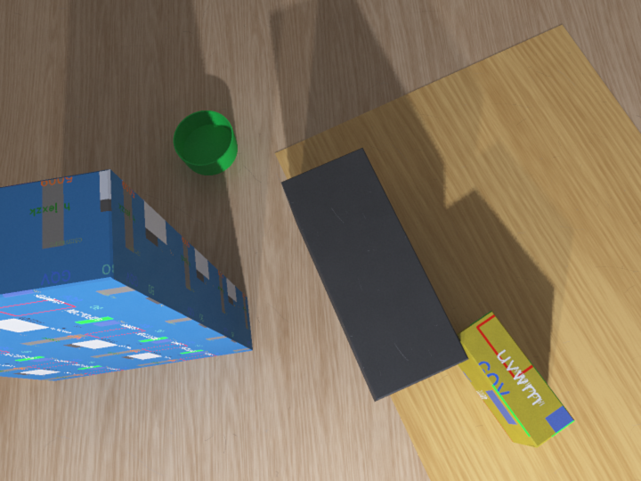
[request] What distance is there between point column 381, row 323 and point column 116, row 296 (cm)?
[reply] 17
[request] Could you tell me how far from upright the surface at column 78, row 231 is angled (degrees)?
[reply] 90
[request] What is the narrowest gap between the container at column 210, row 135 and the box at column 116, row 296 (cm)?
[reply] 11
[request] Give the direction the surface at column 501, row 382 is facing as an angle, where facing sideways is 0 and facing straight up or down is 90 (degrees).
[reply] 90
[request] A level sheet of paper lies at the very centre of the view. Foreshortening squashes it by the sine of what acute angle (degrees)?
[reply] 73
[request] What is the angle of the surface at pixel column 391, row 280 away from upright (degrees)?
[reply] 90
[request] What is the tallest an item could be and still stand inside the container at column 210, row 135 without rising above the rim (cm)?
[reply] 2
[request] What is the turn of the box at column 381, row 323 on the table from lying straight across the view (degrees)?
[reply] 67
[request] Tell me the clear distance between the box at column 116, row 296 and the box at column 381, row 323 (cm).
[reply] 6
